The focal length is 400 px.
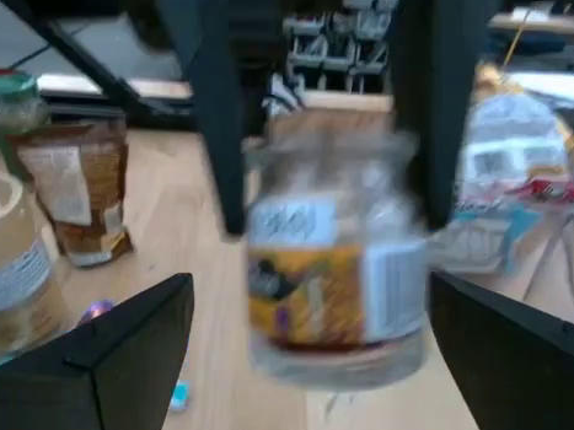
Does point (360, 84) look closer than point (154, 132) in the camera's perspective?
No

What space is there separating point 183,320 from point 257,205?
0.036 meters

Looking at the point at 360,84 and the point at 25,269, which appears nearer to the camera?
the point at 25,269

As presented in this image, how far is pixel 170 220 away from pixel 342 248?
328mm

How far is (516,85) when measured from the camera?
40.4 cm

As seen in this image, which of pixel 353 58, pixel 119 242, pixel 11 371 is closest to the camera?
pixel 11 371

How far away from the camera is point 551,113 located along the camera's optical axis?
34.2cm

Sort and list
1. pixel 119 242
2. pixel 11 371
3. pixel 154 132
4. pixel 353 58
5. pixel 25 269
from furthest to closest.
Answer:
pixel 353 58 > pixel 154 132 > pixel 119 242 > pixel 25 269 > pixel 11 371

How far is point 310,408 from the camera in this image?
24.8 cm

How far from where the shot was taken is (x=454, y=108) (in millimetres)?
93

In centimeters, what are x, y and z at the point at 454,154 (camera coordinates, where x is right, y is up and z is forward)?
(3.8, 1.4, 9.3)

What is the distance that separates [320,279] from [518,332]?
3.7 centimetres

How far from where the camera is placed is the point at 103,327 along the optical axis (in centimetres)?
7.0

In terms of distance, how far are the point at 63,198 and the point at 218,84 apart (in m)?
0.246

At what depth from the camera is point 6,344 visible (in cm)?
23.9

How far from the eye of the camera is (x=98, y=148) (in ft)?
0.902

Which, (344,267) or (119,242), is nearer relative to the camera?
(344,267)

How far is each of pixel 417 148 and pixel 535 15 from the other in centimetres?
238.7

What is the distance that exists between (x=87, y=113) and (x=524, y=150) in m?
0.498

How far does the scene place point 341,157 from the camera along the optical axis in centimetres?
8.2

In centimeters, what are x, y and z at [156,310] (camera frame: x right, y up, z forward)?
(-2.7, -1.9, 7.9)

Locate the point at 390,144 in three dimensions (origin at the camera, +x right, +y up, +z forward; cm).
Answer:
(2.3, 1.6, 8.9)

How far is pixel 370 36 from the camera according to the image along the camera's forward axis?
6.526ft
